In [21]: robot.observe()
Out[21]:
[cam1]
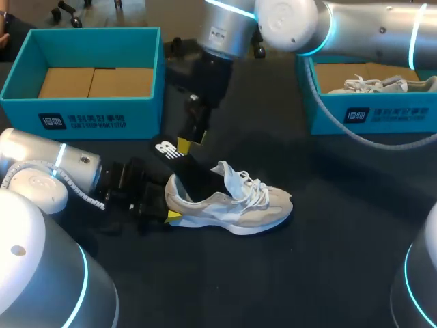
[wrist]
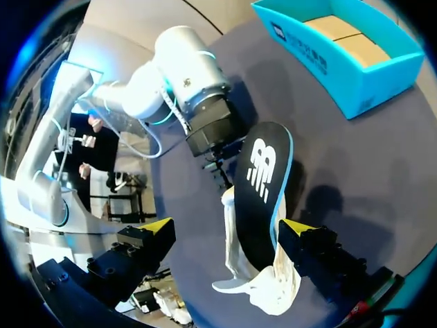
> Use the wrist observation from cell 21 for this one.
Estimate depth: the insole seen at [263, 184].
About 5.4in.
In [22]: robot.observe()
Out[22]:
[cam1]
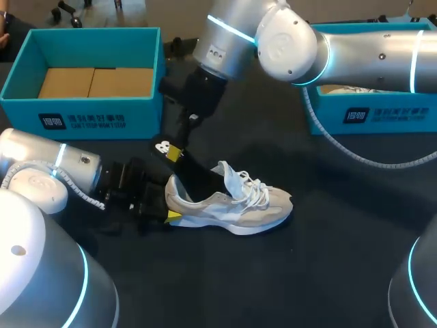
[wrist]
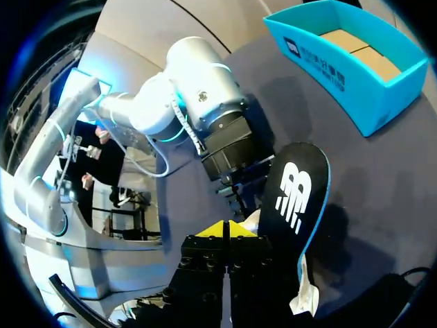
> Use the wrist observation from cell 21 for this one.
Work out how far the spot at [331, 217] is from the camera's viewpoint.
About 7.4in.
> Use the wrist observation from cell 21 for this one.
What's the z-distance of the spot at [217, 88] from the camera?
About 8.2in.
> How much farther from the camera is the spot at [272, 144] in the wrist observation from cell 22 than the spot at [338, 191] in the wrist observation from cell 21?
4.1in.
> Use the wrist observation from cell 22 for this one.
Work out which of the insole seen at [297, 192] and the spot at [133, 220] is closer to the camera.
The insole seen at [297, 192].
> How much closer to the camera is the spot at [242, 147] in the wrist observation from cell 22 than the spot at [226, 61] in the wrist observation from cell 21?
10.2in.
